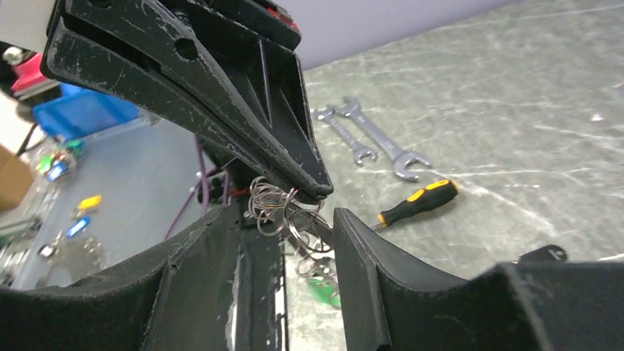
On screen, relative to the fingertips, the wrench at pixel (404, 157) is higher.
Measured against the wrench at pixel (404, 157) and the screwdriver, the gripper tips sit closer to the screwdriver.
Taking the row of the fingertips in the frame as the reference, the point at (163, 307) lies below it.
